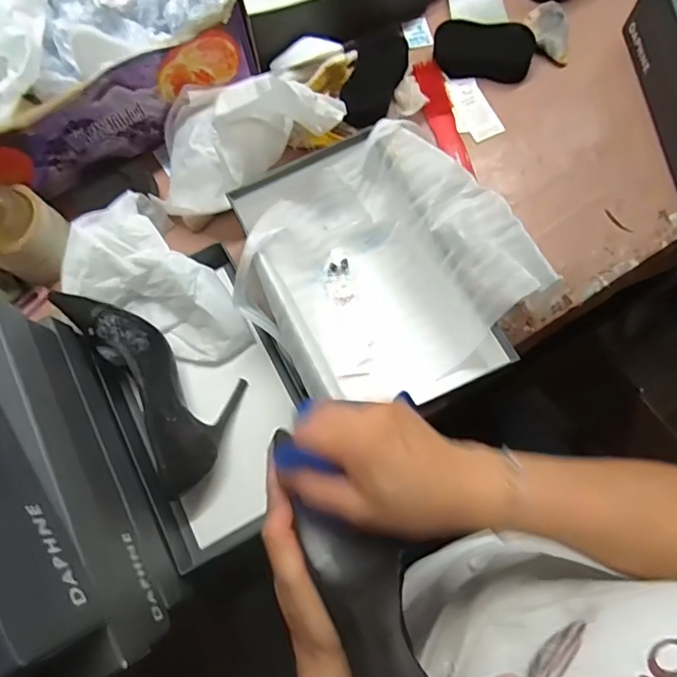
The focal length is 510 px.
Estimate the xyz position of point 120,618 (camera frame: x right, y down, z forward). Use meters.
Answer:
(-0.154, 0.197, 0.362)

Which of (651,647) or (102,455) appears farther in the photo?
(102,455)

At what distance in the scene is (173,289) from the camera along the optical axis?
54.2 cm

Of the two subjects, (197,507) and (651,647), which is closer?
(651,647)

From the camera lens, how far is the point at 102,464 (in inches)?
17.77

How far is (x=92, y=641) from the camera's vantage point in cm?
33.5

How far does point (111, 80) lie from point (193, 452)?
0.398m

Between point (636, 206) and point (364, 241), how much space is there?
0.324 meters

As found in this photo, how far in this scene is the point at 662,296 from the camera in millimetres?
1095

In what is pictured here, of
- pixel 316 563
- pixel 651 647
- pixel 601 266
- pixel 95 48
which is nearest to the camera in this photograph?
pixel 651 647

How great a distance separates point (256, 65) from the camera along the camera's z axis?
632 mm

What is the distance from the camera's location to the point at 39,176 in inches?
23.47

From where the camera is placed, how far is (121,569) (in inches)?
15.65

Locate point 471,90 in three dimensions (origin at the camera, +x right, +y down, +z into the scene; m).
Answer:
(0.173, -0.321, 0.656)

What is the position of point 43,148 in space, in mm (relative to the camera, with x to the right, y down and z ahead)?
(-333, -214, 574)

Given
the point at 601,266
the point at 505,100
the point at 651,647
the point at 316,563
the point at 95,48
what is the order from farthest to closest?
the point at 505,100
the point at 601,266
the point at 95,48
the point at 316,563
the point at 651,647

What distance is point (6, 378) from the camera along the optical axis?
1.293 feet

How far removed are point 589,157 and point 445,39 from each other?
0.777 ft

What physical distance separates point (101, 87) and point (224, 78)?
0.144 meters

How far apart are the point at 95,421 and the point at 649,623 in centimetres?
45.2

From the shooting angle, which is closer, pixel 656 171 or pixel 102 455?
pixel 102 455

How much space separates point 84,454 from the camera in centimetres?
42.7

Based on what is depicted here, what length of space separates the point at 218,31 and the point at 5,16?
206 mm
